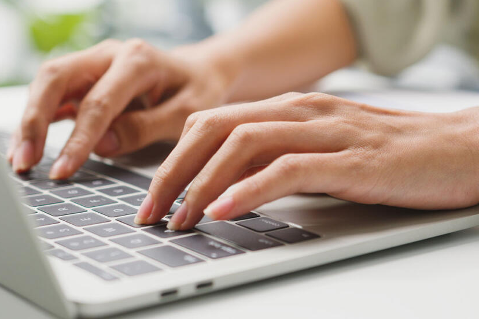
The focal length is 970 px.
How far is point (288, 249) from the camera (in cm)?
43.0
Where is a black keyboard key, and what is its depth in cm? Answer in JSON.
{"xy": [238, 235], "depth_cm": 44.4}
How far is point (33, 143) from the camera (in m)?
0.57
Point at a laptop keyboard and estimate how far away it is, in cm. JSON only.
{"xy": [114, 234], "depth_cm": 44.2}
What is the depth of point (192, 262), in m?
0.41
